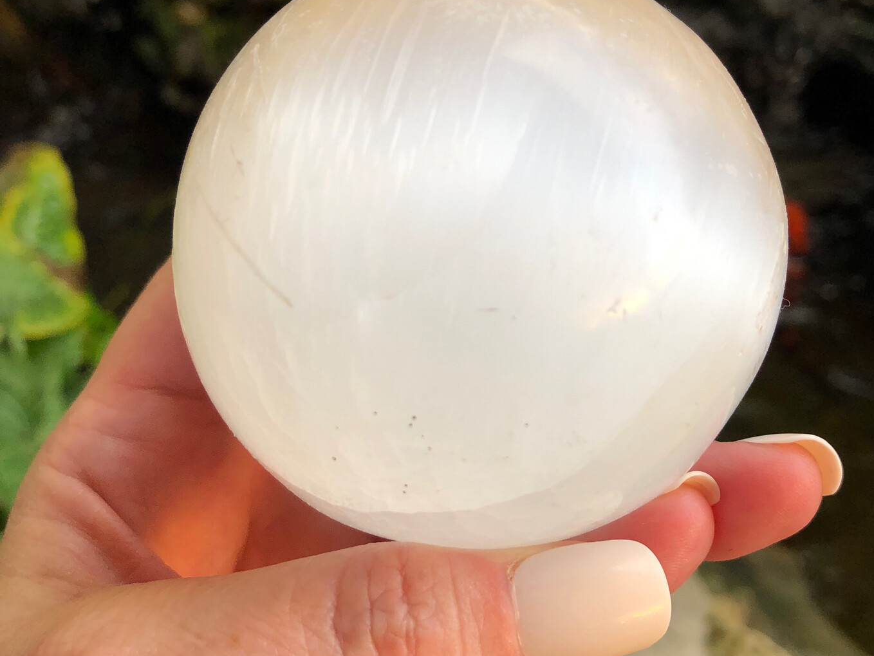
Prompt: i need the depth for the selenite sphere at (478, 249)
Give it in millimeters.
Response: 121mm

